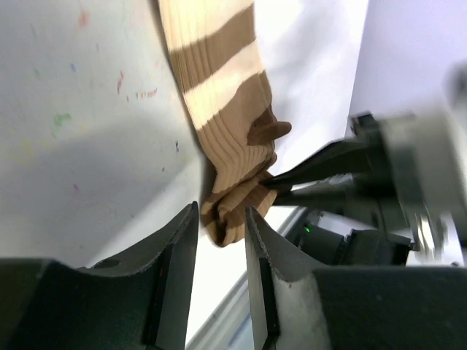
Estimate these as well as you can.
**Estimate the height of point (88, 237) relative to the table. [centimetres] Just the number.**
0.0

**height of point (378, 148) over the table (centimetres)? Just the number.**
10.3

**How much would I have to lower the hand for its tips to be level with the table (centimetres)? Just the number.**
4.2

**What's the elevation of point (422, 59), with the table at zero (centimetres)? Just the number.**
9.6

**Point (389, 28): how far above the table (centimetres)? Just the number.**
3.5

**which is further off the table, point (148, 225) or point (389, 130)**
point (389, 130)

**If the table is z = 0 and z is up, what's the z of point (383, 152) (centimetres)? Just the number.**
10.5

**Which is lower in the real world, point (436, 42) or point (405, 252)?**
point (436, 42)

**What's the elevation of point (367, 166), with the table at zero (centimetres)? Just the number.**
9.9

